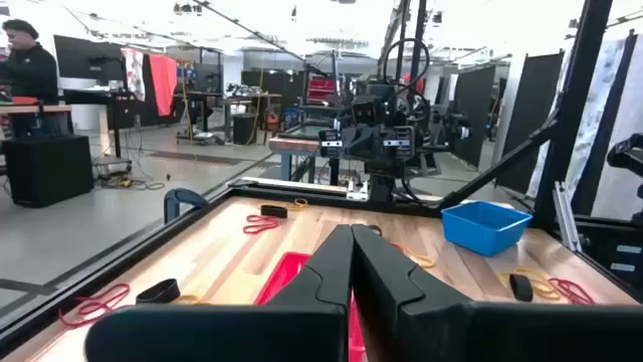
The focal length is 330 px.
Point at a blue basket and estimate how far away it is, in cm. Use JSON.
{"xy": [494, 232], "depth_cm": 55.5}
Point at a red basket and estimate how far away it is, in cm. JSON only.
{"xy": [293, 260], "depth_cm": 41.1}
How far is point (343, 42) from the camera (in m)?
4.446
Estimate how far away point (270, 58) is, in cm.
477.0
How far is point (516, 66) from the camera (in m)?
3.980
